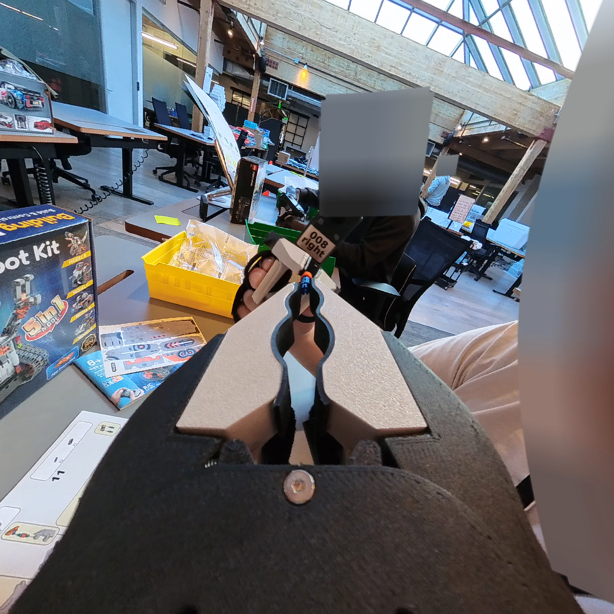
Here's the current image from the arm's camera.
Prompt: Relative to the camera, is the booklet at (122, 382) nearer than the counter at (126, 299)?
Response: Yes.

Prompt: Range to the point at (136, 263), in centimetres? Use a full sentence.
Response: The estimated depth of the point at (136, 263) from the camera is 69.2 centimetres.

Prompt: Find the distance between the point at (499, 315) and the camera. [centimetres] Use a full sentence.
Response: The point at (499, 315) has a depth from the camera of 371.1 centimetres.

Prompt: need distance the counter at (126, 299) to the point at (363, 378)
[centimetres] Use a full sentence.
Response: The segment joining the counter at (126, 299) and the point at (363, 378) has a length of 64.2 centimetres.

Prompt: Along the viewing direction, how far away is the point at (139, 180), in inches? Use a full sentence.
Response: The point at (139, 180) is at a depth of 145.5 inches.

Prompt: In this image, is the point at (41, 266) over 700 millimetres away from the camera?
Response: No.

